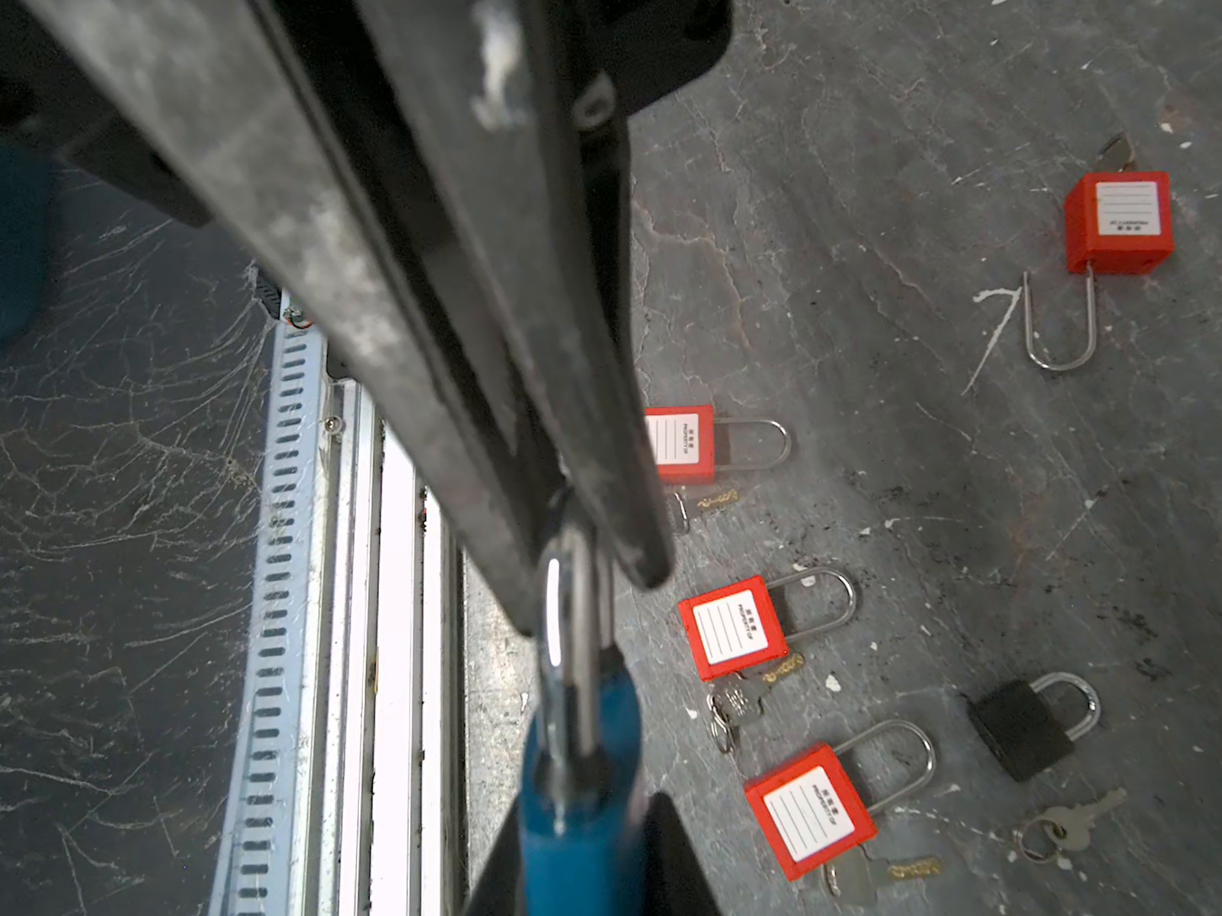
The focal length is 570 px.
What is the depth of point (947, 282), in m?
0.33
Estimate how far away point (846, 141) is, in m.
0.36
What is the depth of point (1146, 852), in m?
0.25
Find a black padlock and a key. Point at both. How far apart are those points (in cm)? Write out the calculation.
Black padlock: at (1027, 739), depth ≈ 25.5 cm
Key: at (854, 876), depth ≈ 26.2 cm
Difference across the image ≈ 9.7 cm
Depth difference = 26.2 - 25.5 = 0.7 cm
Distance = sqrt(difference across the image^2 + depth difference^2) = sqrt(9.7^2 + 0.7^2) = 9.7 cm
